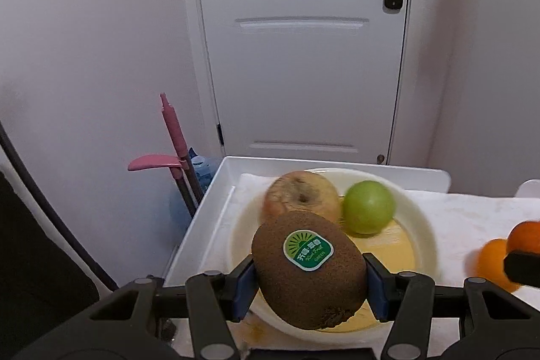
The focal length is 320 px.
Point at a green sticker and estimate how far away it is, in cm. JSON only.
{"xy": [304, 248], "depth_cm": 12.7}
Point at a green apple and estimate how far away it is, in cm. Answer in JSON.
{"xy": [368, 200], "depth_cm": 29.3}
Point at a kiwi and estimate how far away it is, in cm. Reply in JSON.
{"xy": [323, 296], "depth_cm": 12.0}
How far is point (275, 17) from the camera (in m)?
1.01
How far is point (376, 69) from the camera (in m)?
1.11
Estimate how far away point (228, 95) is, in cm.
123.7
